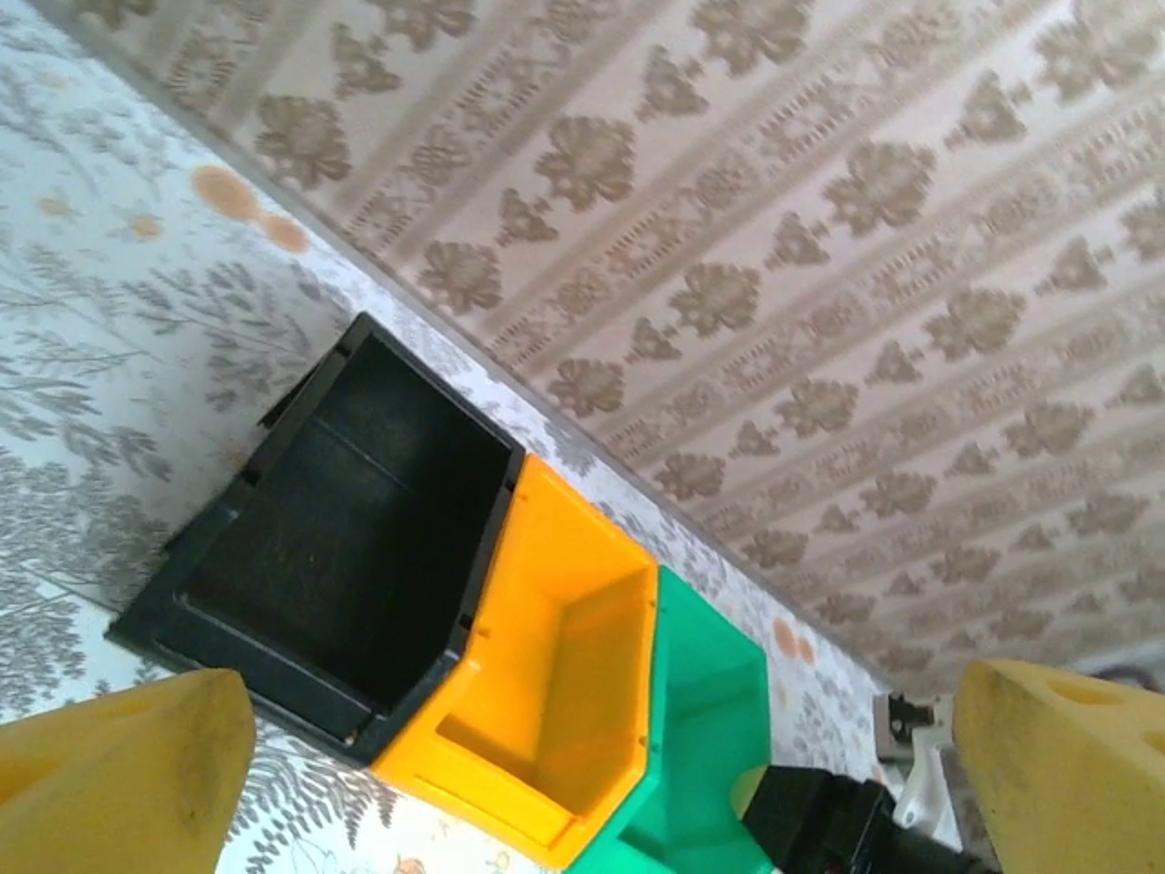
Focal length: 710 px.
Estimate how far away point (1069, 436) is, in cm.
59.8
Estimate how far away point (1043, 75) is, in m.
0.41
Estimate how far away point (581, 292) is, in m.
0.55
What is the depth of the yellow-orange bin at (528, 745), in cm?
39.8
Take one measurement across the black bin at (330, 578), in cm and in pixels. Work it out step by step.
True size ≈ 11.7 cm
Edges: (238, 475), (463, 648)
Size in pixels = √((463 − 238)² + (648 − 475)²) = 284 px
